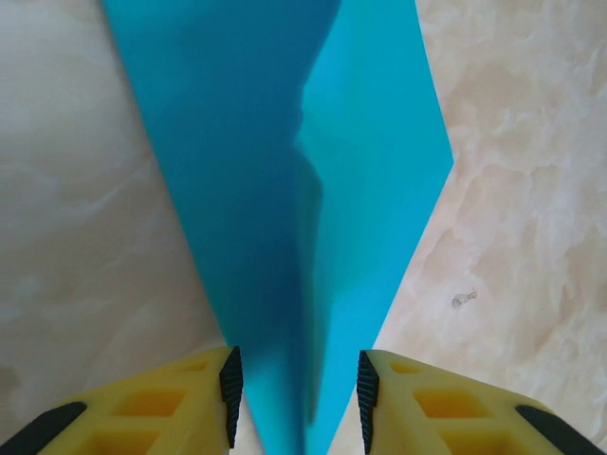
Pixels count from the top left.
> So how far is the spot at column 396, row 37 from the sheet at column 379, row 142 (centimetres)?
About 3 centimetres apart.
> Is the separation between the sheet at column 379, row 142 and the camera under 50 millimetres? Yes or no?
No
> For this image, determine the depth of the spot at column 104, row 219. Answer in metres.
0.09 metres, roughly.
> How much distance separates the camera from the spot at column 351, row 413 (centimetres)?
The camera is 13 centimetres from the spot at column 351, row 413.
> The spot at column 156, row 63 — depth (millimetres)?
That's 91 millimetres.
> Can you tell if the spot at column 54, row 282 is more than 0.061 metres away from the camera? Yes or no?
Yes
